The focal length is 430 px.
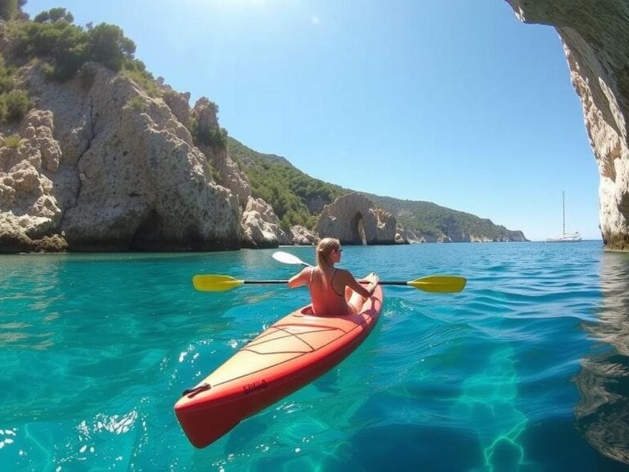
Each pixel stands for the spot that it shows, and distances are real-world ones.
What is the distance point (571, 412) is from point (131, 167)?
31.9 m

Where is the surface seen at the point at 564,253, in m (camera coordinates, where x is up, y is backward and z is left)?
(-1.28, -31.11, -18.02)

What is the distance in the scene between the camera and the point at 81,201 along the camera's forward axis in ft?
96.1

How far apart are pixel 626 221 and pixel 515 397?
877 inches

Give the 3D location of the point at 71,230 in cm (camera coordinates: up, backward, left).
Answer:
(36, -2748, 1547)

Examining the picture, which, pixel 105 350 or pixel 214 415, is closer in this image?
pixel 214 415

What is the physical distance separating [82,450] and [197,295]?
6.86 meters

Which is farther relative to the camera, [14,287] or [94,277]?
[94,277]

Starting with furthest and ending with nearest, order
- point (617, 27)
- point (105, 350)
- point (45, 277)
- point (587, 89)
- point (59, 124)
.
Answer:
point (59, 124), point (587, 89), point (45, 277), point (617, 27), point (105, 350)

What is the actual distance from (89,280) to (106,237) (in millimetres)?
17783

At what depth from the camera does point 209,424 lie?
313 centimetres

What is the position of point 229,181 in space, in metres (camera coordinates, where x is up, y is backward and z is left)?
(5.67, -44.75, 8.82)

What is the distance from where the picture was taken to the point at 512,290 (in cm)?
1040

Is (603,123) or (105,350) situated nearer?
(105,350)

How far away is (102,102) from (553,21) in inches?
1280

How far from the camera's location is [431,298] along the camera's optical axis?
9.66 m

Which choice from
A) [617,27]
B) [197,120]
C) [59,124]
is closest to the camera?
[617,27]

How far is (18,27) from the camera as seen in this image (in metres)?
37.5

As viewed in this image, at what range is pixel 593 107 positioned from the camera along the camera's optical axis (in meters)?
21.3

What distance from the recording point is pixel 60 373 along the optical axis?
4792 mm

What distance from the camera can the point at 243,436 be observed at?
3.60 m

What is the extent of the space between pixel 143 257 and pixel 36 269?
7572 millimetres

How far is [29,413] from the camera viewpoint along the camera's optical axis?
151 inches
